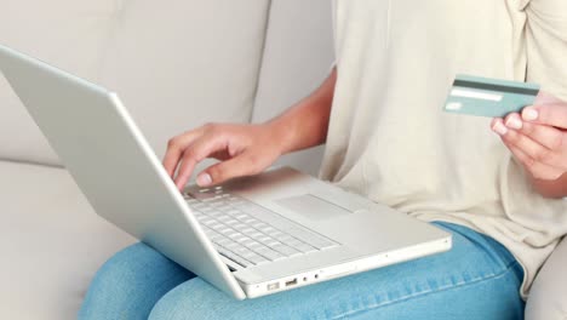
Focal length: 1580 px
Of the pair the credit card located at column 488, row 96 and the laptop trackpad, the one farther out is the laptop trackpad.
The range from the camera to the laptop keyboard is 154 cm.
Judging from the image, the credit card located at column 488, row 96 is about 8 cm long.
